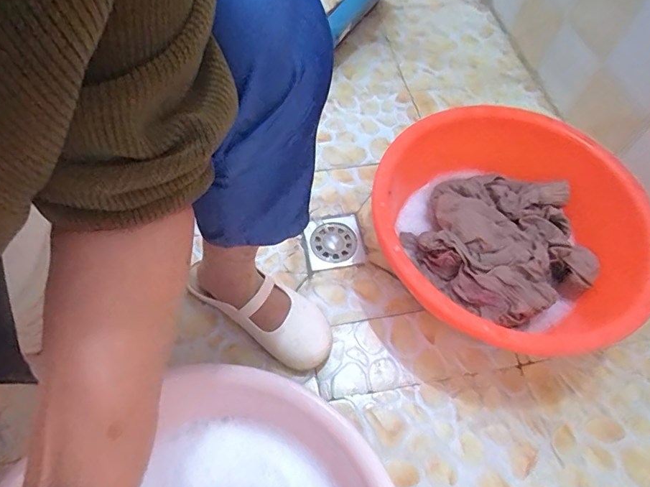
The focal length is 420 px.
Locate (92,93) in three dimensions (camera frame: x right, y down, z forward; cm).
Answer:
(-11.5, -7.4, 21.3)

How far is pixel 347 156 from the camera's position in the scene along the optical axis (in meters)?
0.83

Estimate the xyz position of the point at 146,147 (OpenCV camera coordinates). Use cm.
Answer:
(-9.5, -5.1, 22.7)

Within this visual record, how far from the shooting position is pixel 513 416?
1.928ft

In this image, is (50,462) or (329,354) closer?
(50,462)

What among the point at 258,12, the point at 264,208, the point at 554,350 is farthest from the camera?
the point at 554,350

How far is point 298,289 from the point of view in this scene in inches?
26.94

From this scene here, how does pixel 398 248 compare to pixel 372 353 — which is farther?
pixel 372 353

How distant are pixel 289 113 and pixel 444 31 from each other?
903mm

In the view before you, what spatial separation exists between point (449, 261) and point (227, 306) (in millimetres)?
338

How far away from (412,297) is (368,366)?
0.434 feet

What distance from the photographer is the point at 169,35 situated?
0.21 meters

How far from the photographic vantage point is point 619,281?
603mm

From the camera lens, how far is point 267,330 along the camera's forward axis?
0.60 metres

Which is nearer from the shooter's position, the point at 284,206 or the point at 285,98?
the point at 285,98

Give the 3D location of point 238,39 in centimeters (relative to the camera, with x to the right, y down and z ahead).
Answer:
(-5.3, -12.7, 26.6)

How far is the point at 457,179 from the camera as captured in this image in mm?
747

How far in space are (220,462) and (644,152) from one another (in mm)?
852

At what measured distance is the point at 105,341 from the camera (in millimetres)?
237

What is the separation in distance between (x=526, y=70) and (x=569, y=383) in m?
0.71

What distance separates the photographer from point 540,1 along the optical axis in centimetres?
94.6

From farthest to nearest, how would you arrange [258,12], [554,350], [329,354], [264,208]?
[329,354] > [554,350] > [264,208] > [258,12]

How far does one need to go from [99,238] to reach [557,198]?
69.1 centimetres
